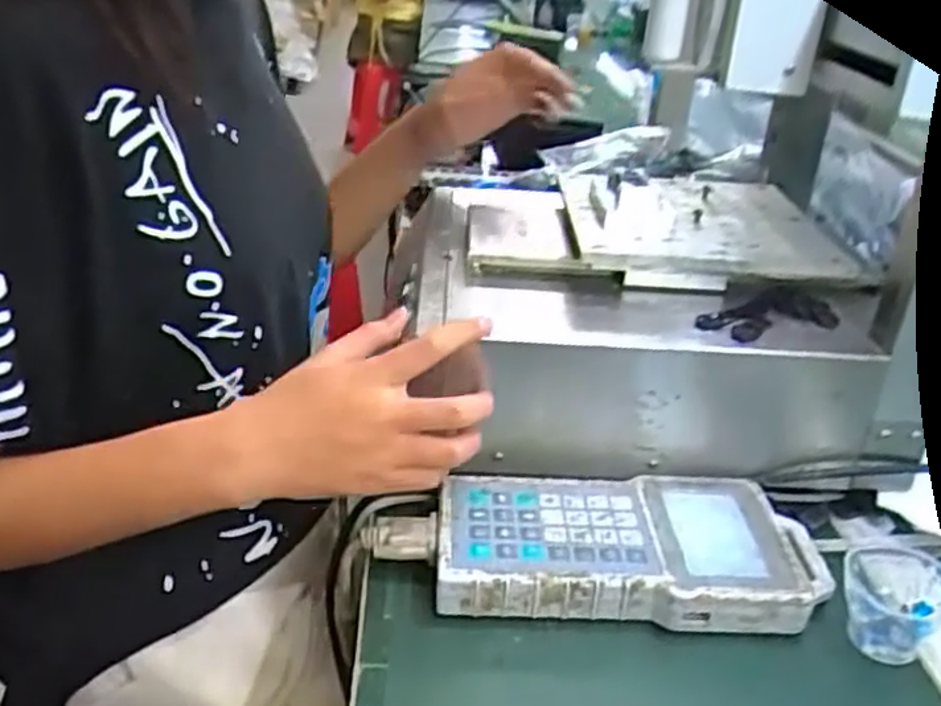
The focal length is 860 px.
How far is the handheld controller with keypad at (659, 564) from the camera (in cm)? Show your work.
Edges: (435, 559), (828, 569)
Physical size ~ 23.3 cm
Size in pixels = sqrt((828 - 435)**2 + (569 - 559)**2) = 393 px
Distance = focal length * physical size / size in pixels = 860 * 23.3 / 393 = 51.0 cm
